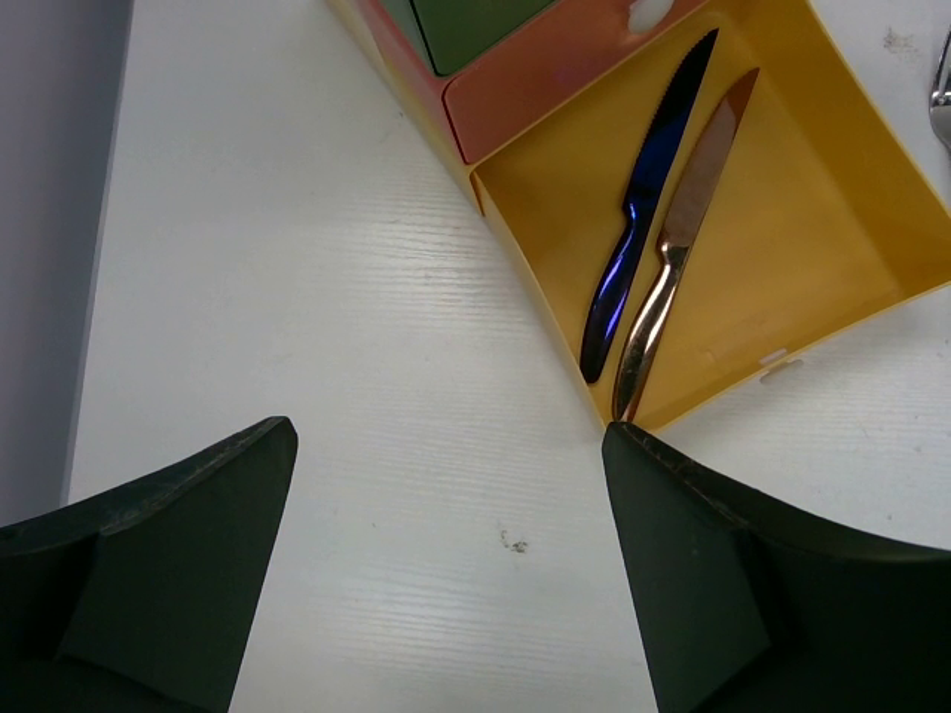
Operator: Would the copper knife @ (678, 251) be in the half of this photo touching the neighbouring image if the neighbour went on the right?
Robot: yes
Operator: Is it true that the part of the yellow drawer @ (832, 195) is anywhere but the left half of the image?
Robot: yes
